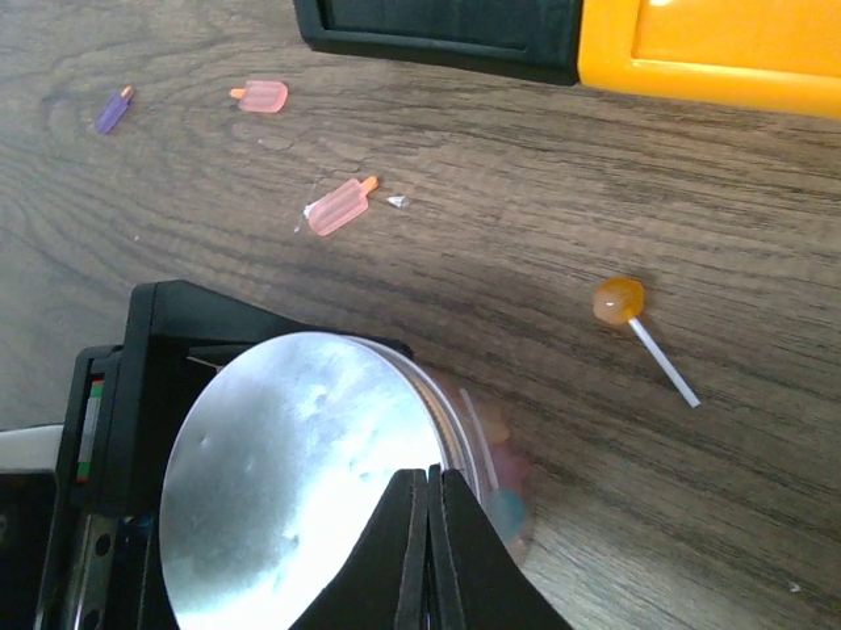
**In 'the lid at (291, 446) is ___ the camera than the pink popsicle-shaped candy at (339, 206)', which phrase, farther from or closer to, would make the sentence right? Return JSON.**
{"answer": "closer to"}

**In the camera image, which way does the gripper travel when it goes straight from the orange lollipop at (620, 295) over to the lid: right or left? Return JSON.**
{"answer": "left"}

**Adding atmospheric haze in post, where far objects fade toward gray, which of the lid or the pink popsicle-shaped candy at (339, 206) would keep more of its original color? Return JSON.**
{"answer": "the lid"}

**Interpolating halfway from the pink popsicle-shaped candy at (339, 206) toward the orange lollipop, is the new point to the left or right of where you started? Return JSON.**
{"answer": "right"}

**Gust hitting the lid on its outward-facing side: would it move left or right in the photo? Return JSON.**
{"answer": "right"}

